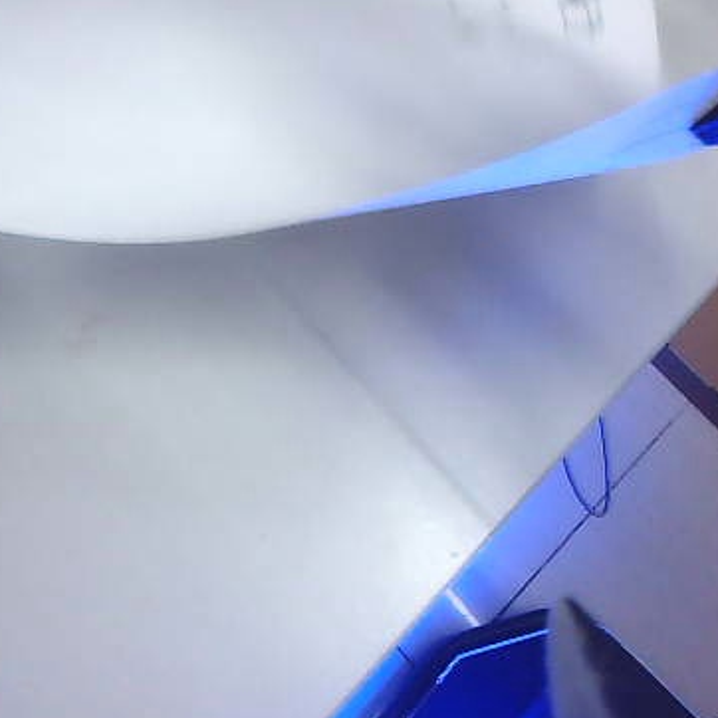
Relative to my fingers, the paper at (84, 64) is on my left.
Along the gripper's pointing direction, the paper at (84, 64) lies ahead of the fingertips by 29 centimeters.
